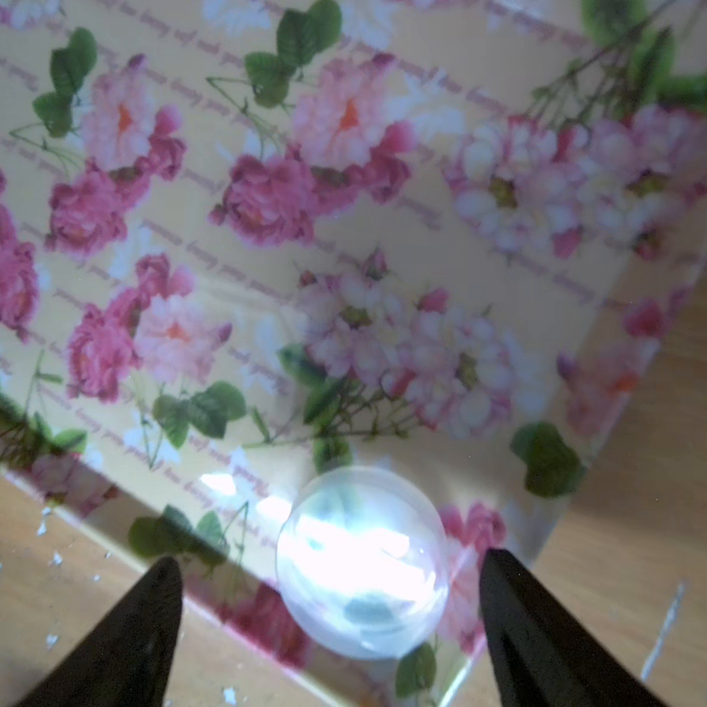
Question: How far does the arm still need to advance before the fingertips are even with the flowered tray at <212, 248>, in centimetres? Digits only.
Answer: 7

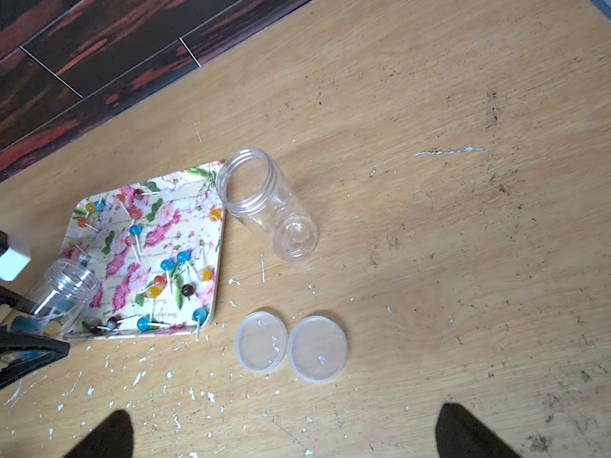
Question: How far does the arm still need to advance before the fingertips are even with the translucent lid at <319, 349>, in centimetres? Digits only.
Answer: 16

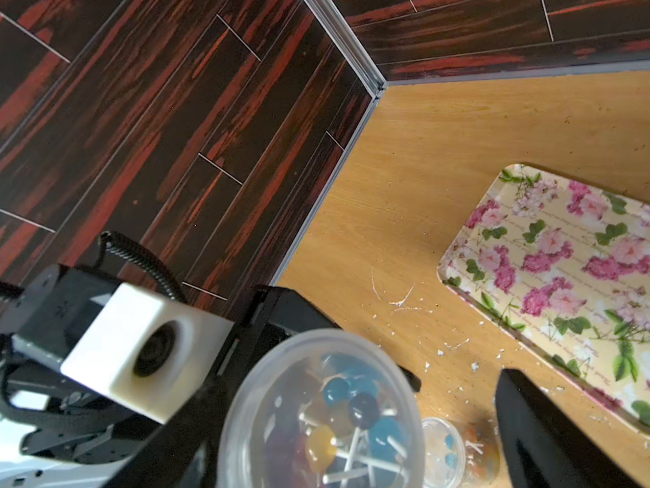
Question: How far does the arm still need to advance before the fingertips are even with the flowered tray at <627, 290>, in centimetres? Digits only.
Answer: 23

